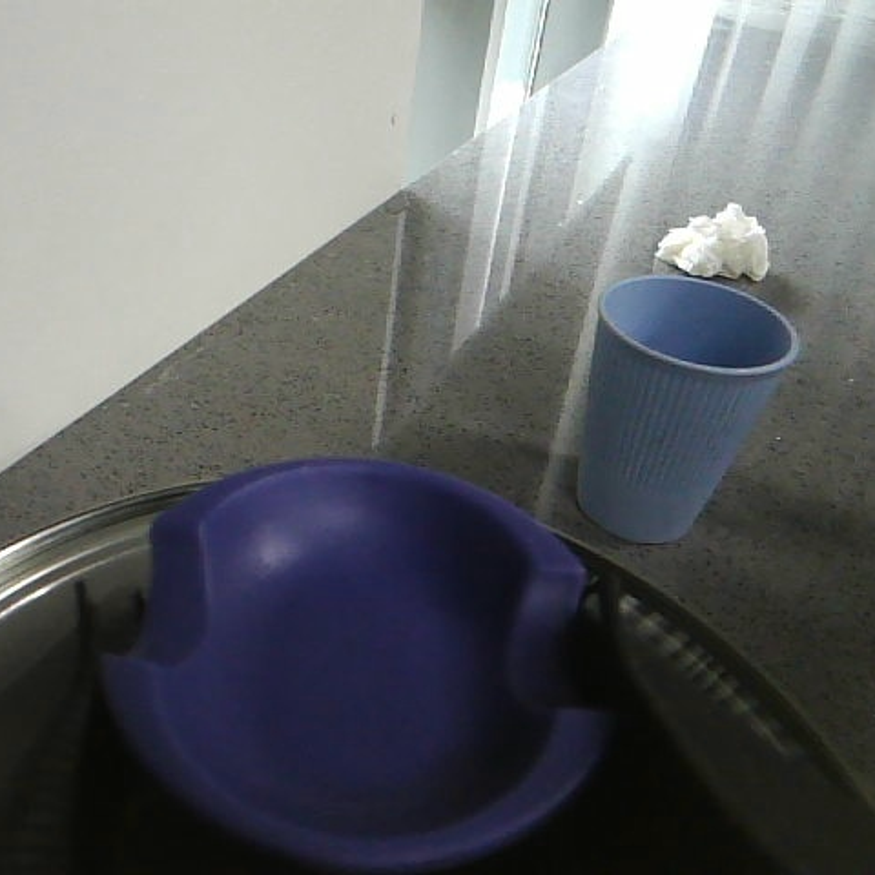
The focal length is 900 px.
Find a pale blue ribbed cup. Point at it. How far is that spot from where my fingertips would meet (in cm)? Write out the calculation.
Where the fingertips would meet: at (355, 656), depth ~ 11.6 cm
Pale blue ribbed cup: at (668, 391), depth ~ 35.7 cm
Forward = object depth - fingertip depth = 35.7 - 11.6 = 24.1 cm
Right of the fingertips ~ 12.3 cm
Down from the fingertips ~ -3.7 cm
Distance = sqrt(forward**2 + right**2 + down**2) = sqrt(24.1**2 + 12.3**2 + (-3.7)**2) = 27.3 cm
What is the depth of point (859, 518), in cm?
45.1
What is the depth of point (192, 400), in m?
0.478
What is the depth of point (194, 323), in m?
0.522
